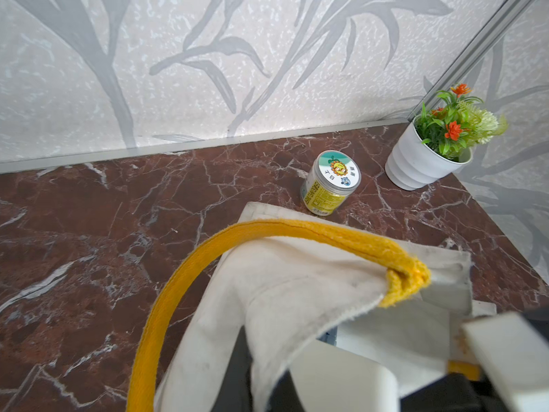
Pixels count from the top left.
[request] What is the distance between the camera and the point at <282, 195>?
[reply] approximately 46.0 centimeters
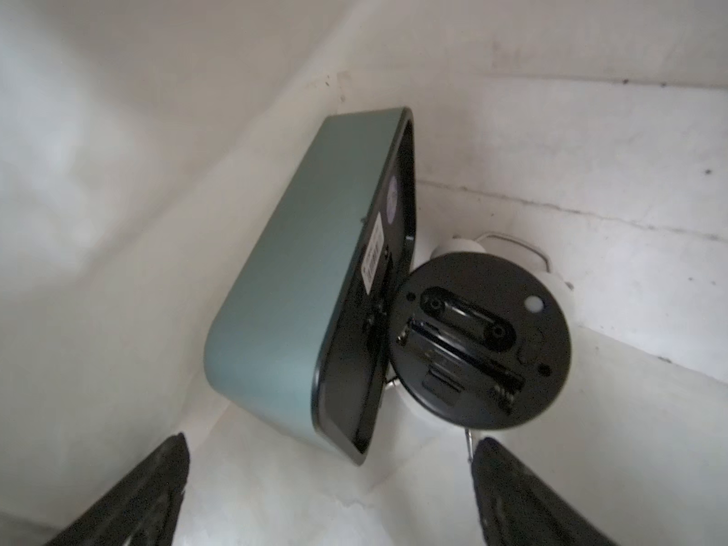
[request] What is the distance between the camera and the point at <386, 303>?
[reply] approximately 16.5 centimeters
